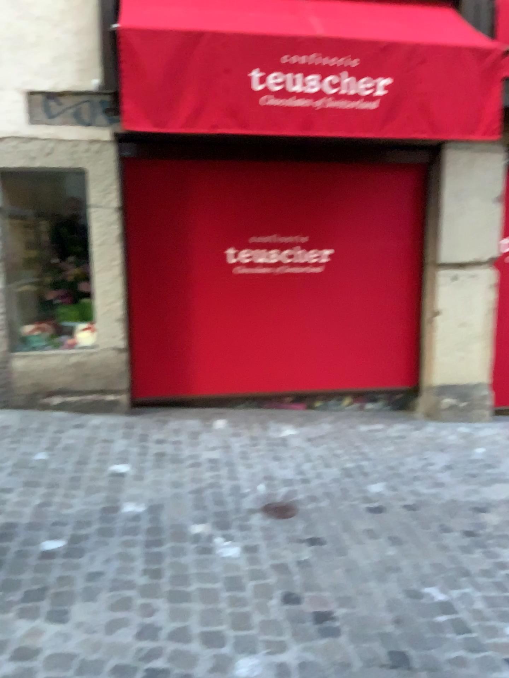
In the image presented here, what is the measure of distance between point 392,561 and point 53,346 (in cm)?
277

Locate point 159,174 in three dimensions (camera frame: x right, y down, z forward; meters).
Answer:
(-0.70, -1.16, 4.21)

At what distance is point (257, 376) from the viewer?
4574mm

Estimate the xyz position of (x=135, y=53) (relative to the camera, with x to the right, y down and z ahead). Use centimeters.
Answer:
(-66, -155, 316)

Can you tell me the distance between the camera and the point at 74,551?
2.41 meters

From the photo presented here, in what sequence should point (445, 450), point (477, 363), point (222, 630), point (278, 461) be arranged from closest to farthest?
point (222, 630)
point (278, 461)
point (445, 450)
point (477, 363)

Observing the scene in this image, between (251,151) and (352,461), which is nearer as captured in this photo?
(352,461)

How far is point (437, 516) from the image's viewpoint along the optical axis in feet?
9.88

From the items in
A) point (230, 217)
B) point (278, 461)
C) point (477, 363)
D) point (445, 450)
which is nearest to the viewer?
point (278, 461)

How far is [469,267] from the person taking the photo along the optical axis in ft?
14.8

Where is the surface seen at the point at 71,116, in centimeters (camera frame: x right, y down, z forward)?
(-123, -145, 384)

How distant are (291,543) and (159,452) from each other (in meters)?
1.22

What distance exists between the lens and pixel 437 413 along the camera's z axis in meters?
4.68

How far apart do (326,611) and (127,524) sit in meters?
1.01

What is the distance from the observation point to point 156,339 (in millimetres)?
4375

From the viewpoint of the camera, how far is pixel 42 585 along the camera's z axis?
218 centimetres

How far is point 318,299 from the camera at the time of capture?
457cm

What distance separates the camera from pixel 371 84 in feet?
11.2

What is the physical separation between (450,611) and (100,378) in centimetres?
282

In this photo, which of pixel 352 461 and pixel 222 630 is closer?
pixel 222 630

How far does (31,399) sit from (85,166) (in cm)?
168

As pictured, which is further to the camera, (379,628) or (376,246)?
(376,246)

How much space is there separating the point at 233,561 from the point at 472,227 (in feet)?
10.6
